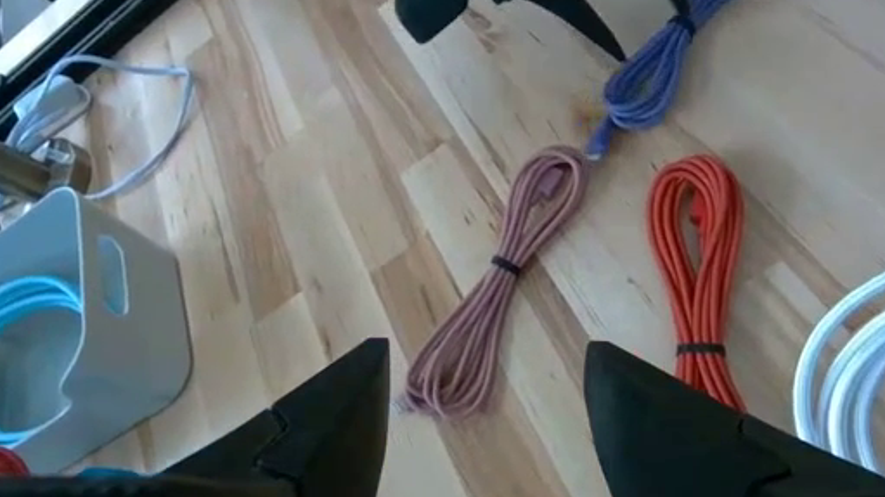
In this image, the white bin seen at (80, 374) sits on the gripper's left.
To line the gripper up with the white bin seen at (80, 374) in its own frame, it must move 95 mm down.
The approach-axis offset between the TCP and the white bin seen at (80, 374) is 163 mm.
